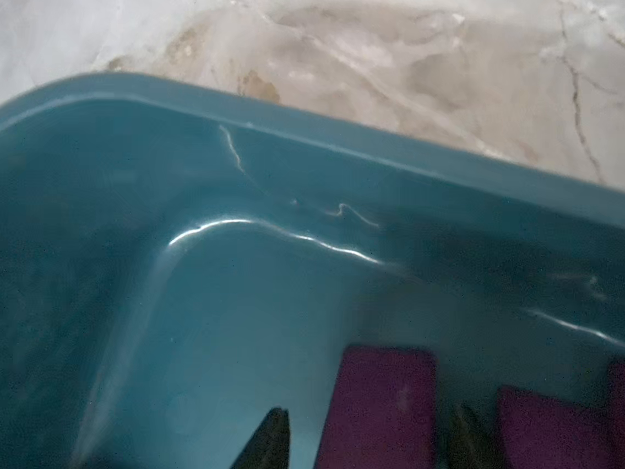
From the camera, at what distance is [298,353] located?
0.125m

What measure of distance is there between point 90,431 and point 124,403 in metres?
0.012

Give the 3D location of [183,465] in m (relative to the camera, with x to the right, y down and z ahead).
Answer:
(-0.040, 0.070, 0.132)

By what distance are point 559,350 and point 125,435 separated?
141 millimetres

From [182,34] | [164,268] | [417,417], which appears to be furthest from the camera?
[182,34]

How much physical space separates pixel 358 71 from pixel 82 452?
153mm

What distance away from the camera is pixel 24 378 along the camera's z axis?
11.8 centimetres

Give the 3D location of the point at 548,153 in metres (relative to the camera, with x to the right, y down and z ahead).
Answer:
(0.080, -0.025, 0.113)

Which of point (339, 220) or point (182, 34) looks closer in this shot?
point (339, 220)

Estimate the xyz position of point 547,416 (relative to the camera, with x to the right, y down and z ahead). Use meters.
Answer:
(0.063, 0.045, 0.092)

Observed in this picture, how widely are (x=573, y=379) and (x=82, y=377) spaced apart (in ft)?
0.498

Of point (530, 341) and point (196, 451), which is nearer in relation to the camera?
point (530, 341)

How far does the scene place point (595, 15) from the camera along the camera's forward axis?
0.371ft

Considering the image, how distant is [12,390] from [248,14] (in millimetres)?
142

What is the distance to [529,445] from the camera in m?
0.089

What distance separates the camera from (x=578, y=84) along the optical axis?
11.2 centimetres

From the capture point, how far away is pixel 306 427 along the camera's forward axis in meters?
0.121

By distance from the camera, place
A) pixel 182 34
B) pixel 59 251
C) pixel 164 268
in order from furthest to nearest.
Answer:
pixel 182 34 → pixel 164 268 → pixel 59 251

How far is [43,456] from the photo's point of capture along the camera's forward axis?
0.423ft

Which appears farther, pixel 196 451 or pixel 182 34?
pixel 182 34

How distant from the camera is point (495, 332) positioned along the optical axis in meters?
0.107

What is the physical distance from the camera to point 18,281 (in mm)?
111

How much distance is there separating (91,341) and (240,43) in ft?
0.376
